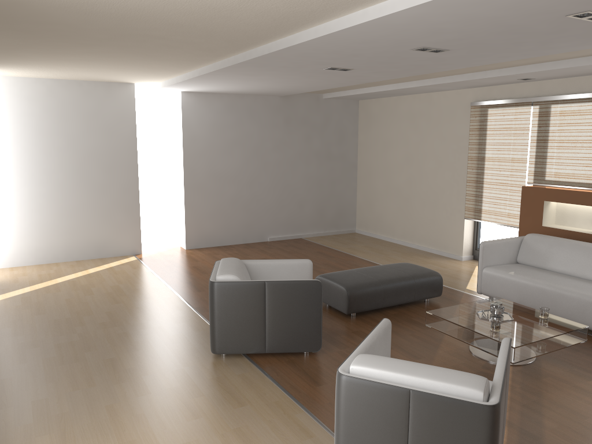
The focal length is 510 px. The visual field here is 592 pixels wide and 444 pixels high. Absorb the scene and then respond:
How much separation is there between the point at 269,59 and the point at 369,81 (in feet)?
6.81

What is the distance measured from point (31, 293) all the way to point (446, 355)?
4.63 metres

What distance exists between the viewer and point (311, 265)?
15.9 feet

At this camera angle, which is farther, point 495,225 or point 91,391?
point 495,225

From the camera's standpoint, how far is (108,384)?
375cm

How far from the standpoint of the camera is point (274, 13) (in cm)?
337

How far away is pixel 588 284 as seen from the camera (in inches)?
200

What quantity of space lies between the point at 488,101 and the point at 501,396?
220 inches

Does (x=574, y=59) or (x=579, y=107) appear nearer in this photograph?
(x=574, y=59)

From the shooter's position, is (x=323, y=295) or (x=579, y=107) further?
(x=579, y=107)

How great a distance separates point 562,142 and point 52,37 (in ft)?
18.2

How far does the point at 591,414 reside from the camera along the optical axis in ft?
11.1

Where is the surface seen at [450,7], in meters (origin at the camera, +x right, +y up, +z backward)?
(0.87, 1.20, -2.87)

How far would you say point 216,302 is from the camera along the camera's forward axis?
13.4ft

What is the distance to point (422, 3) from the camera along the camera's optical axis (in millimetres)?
2802

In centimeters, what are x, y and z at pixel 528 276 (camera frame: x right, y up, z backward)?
(242, -56, -534)

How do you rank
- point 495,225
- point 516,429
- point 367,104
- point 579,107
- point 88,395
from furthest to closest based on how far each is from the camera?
point 367,104 > point 495,225 > point 579,107 > point 88,395 > point 516,429

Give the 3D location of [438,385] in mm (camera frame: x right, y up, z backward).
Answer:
(644, -738, -2316)

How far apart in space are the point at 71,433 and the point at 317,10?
3.04 m

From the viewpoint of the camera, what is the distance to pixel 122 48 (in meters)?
4.71

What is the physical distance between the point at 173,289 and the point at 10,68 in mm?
3246

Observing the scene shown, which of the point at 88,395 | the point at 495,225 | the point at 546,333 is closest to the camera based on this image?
the point at 88,395

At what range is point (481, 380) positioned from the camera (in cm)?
232
